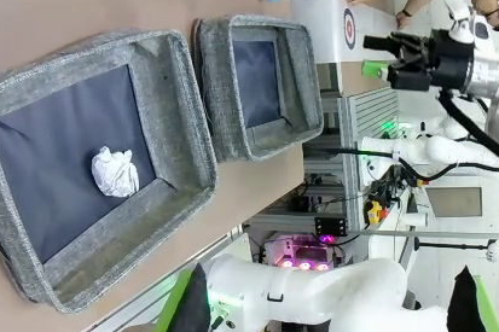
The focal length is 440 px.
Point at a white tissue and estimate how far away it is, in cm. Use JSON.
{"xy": [114, 172], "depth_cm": 51.6}
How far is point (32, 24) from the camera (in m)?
0.430
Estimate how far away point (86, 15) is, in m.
0.508
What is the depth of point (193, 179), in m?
0.644
